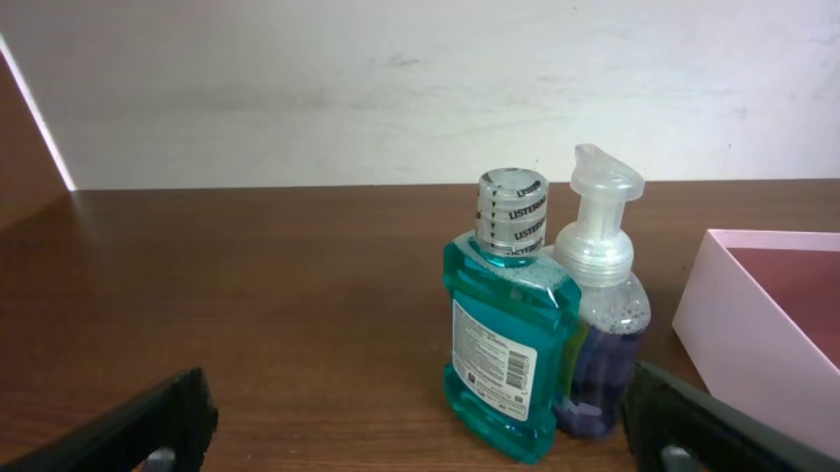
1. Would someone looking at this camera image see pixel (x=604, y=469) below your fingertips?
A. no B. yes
B. yes
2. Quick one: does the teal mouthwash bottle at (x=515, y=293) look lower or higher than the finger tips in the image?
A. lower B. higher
B. higher
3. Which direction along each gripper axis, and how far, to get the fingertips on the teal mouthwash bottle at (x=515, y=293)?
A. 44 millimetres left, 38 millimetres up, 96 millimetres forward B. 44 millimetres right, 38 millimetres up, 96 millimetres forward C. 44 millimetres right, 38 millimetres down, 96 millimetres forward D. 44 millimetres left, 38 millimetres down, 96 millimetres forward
C. 44 millimetres right, 38 millimetres down, 96 millimetres forward
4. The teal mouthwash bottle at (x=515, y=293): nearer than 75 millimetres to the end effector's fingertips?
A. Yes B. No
B. No
